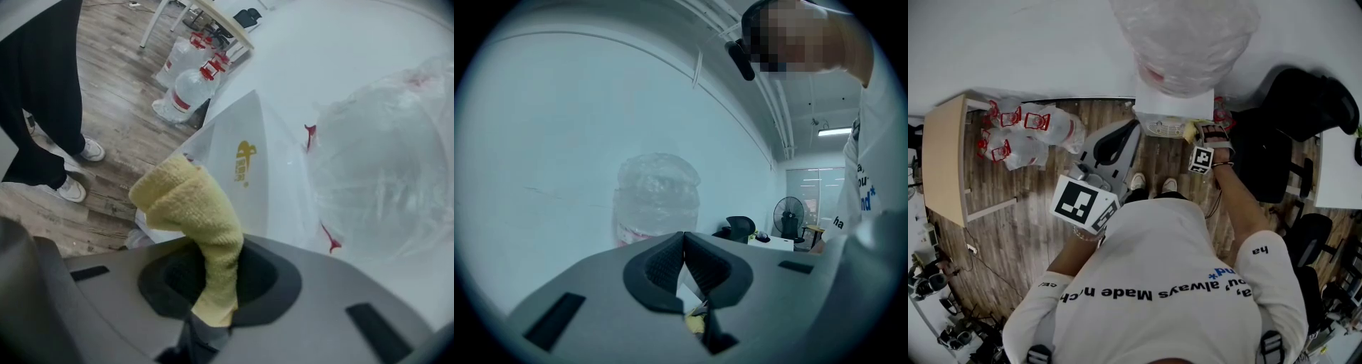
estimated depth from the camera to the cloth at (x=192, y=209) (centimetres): 7.4
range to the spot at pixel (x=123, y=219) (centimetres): 60.4
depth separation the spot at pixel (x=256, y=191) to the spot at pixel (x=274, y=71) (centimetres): 48.7
